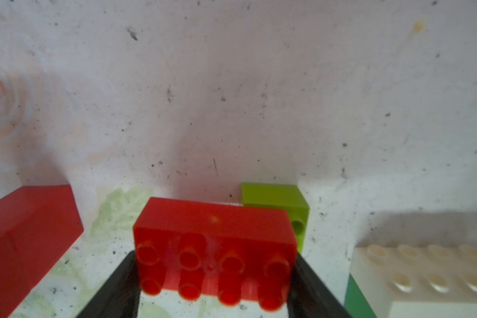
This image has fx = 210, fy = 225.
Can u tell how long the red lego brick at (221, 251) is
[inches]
2.4

